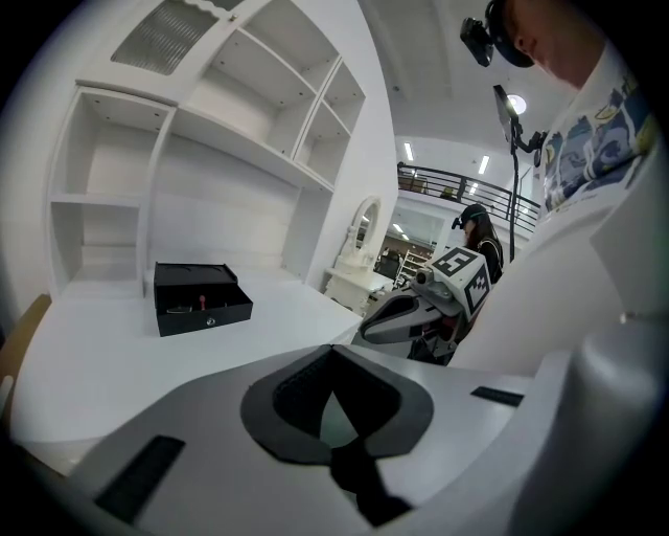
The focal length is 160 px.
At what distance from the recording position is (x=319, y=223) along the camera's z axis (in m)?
0.791

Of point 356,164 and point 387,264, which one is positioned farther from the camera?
point 387,264

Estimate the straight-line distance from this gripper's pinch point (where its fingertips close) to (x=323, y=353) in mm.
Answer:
20

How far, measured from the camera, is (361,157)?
1.153m

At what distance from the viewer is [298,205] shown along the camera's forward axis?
0.870 meters

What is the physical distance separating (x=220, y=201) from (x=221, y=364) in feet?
2.040

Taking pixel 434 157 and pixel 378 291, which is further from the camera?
pixel 434 157

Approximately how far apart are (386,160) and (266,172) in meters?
1.482

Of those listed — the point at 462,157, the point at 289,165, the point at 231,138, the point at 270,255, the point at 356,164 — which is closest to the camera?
the point at 231,138

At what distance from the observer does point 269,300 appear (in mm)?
548

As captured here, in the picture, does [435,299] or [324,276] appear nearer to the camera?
[435,299]

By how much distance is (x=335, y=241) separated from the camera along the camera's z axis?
1.339m

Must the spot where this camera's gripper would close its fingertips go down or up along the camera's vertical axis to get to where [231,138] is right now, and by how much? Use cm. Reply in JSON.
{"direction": "up", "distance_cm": 45.9}

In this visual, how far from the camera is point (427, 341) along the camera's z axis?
8.15 inches

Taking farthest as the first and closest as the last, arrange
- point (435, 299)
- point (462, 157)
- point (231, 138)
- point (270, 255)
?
point (462, 157), point (270, 255), point (231, 138), point (435, 299)

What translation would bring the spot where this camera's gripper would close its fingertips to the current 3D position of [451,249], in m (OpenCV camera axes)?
(0.180, -0.084, 0.105)

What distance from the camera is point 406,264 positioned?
4.568 metres

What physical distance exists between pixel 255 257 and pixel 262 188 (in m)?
0.352

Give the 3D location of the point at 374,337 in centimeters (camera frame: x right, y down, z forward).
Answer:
(5.3, 8.8, 18.7)

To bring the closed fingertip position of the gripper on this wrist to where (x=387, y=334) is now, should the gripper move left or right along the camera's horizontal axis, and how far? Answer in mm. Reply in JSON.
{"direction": "right", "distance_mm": 61}

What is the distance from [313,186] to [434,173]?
436.4cm

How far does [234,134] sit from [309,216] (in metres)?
0.532

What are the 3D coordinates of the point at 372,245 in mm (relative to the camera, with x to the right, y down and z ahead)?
(534, -311, 2053)

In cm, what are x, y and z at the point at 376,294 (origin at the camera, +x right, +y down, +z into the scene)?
(37.2, 21.9, 129.0)

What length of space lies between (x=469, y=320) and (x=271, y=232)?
87.9 centimetres

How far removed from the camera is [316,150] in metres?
0.778

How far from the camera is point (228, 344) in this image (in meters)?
0.296
